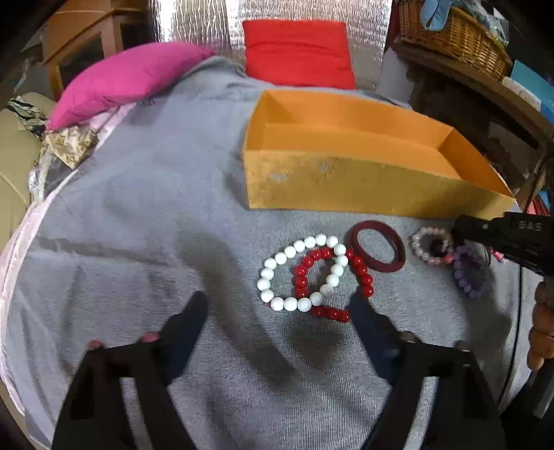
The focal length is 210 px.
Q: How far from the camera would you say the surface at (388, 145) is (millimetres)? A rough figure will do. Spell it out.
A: Two hundred eighty-eight millimetres
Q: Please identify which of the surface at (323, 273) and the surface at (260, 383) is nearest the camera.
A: The surface at (260, 383)
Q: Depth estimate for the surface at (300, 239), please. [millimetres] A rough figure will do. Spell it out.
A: One hundred eighty millimetres
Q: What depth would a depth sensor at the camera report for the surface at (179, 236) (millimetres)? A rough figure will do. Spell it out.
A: One hundred eighty millimetres
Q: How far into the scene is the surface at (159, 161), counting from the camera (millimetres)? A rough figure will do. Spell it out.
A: Two hundred fifty-five millimetres
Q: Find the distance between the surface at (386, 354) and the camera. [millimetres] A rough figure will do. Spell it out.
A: Sixty-three millimetres
